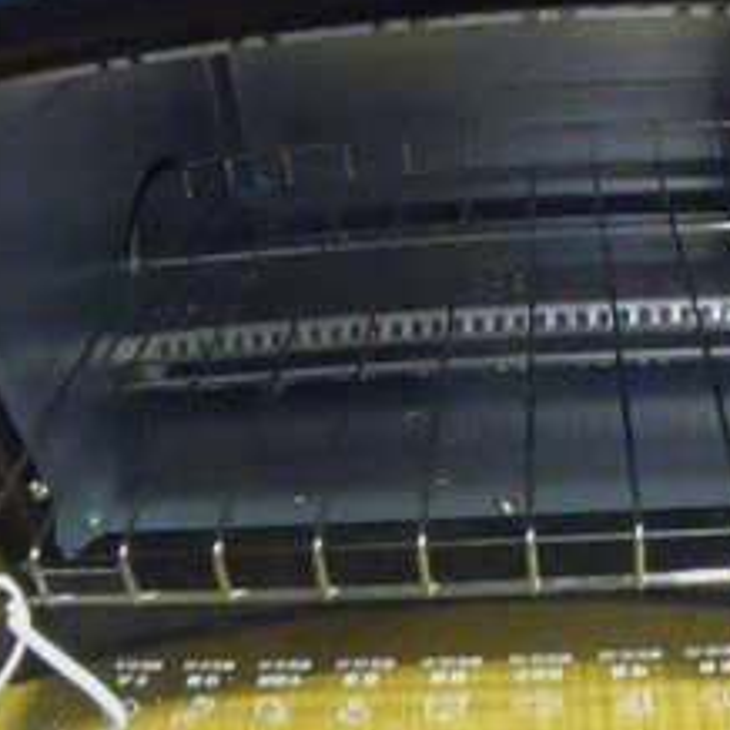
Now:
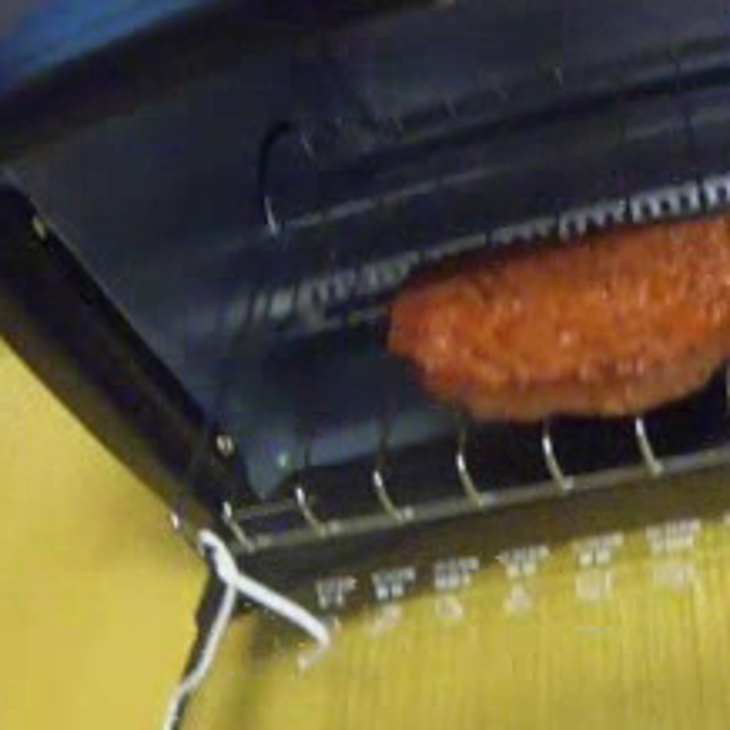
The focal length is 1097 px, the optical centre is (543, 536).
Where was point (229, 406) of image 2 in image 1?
[49, 448]
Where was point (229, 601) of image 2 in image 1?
[14, 660]
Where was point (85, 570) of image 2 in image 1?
out of view
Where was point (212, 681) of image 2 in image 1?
out of view
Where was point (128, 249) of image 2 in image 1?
out of view
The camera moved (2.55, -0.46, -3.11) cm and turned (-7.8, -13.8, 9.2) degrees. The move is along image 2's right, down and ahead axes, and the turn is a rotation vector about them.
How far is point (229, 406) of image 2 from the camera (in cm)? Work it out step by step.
Same point in image 1: (49, 448)
Lens distortion: too large to triangulate
Depth by eye ≈ 32.2 cm
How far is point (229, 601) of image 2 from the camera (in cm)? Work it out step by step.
Same point in image 1: (14, 660)
Lens distortion: too large to triangulate
Depth by eye ≈ 30.1 cm
